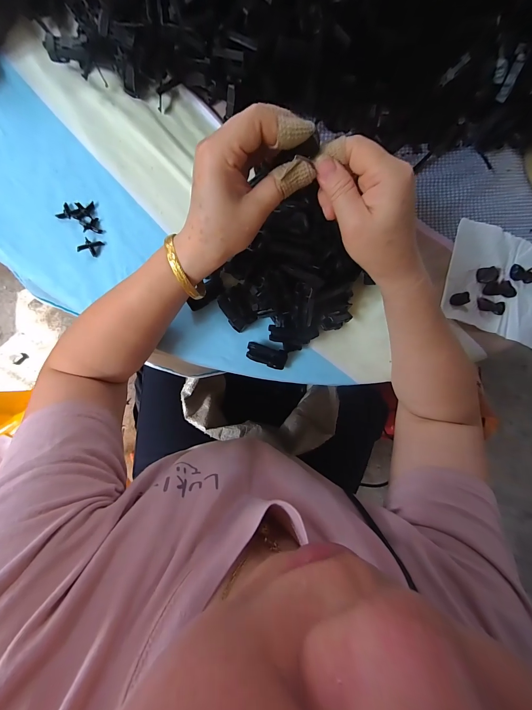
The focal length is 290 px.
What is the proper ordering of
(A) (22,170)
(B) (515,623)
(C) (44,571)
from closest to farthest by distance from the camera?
1. (C) (44,571)
2. (B) (515,623)
3. (A) (22,170)

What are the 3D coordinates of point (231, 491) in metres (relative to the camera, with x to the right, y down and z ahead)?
(-0.033, 0.129, 0.270)

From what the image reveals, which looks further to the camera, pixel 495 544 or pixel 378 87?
pixel 378 87

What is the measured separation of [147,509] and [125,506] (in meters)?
0.015

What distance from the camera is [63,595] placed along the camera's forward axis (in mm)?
150

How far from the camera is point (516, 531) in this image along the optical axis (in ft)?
4.035

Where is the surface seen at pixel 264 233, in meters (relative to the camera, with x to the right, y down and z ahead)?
(-0.001, -0.114, 0.269)

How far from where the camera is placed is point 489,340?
372 mm

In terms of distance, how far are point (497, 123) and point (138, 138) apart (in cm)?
44.1

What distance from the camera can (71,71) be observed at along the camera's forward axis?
1.104 ft

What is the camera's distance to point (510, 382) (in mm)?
1191

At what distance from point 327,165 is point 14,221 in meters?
0.349

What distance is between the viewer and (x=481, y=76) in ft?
1.099

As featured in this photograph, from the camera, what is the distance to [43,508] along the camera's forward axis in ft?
0.585

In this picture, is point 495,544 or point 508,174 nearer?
point 495,544

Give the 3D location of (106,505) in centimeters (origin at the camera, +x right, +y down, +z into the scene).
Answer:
(-11.1, 10.5, 19.9)

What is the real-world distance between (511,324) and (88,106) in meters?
0.587

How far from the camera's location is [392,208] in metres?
0.194

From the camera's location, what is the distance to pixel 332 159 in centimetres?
20.2

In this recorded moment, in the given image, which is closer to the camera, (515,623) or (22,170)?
(515,623)

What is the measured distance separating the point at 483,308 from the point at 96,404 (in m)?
0.459

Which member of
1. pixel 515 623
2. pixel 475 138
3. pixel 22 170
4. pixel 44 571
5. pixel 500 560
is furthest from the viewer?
pixel 475 138

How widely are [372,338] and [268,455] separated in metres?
0.187
